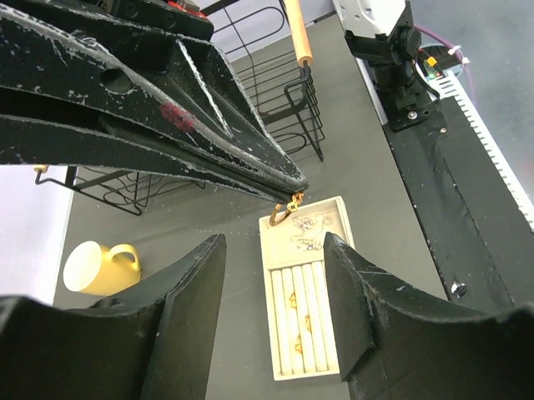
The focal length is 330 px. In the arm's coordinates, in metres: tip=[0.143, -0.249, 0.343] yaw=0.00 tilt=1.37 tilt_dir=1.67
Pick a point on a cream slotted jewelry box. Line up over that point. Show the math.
Cream slotted jewelry box: at (301, 332)
Where the gripper would land: (383, 323)
Error right in the image ≈ -0.104 m
Error up in the image ≈ -0.008 m
Image right, in the arm's axes = (cos(yaw), sin(yaw)) = (cos(0.00), sin(0.00)) = (1.000, 0.000)
Image up, in the arm's axes = (-sin(yaw), cos(yaw)) = (0.000, 1.000)
Move = error right * image right + error up * image up = -0.104 * (1.000, 0.000) + (-0.008) * (0.000, 1.000) = (-0.104, -0.008) m
New position = tip + move = (0.143, -0.249) + (-0.104, -0.008) = (0.039, -0.257) m
Length of the move = sqrt((-0.104)^2 + (-0.008)^2) = 0.104 m
Already lined up (within 0.02 m)? 0.104 >= 0.02, so no
